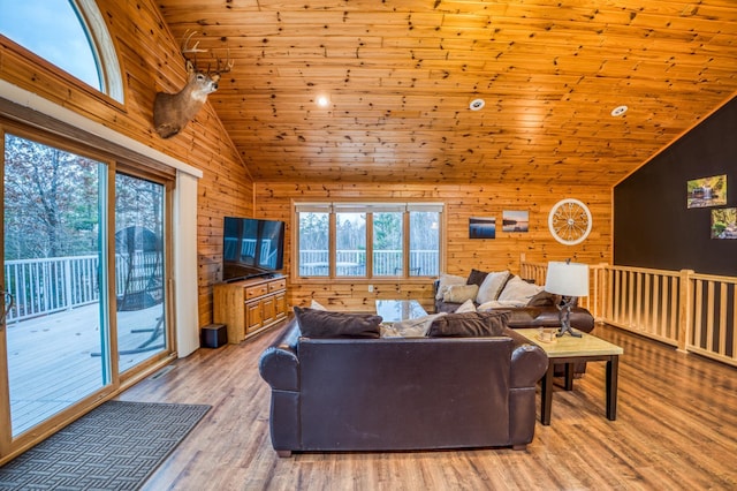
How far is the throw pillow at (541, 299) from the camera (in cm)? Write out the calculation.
Edge pixels: (527, 302), (555, 301)
Real size: about 30.4 cm
Size in pixels = sqrt((555 - 527)^2 + (302 - 301)^2) = 28 px
Focal length: about 330 px
Distance = focal length * real size / size in pixels = 330 * 30.4 / 28 = 358.3 cm
